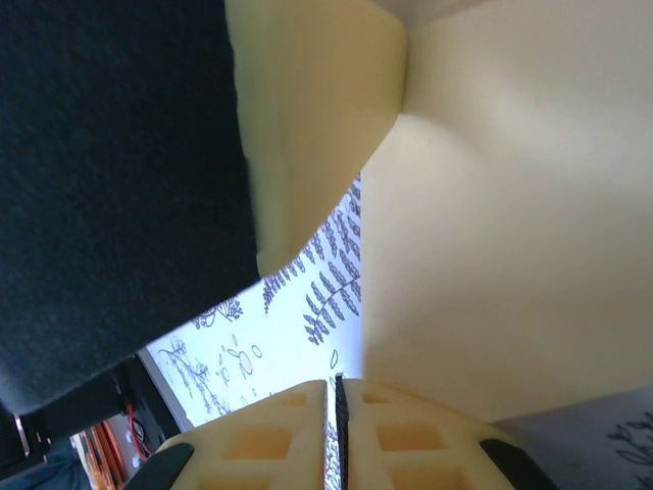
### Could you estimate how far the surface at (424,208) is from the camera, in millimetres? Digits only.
70

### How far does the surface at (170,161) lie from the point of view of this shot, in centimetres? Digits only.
3.6

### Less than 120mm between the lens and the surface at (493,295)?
Yes

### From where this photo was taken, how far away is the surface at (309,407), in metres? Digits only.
0.074

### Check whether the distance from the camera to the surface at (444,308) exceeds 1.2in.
Yes

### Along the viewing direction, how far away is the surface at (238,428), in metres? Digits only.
0.068

